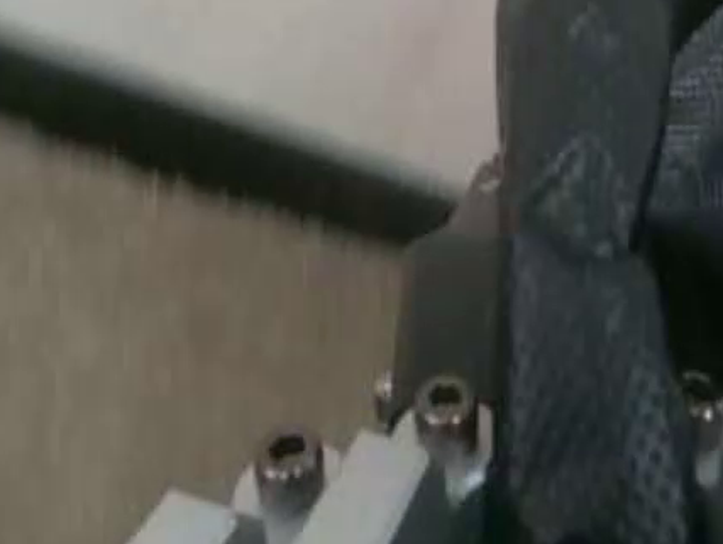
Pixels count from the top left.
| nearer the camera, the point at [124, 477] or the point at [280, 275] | The point at [124, 477] |
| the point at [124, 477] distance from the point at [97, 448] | 2 cm |
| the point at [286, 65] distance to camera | 49 cm |
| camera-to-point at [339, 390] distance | 52 cm |
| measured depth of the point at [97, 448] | 46 cm |
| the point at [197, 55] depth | 49 cm |
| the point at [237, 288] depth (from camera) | 52 cm |
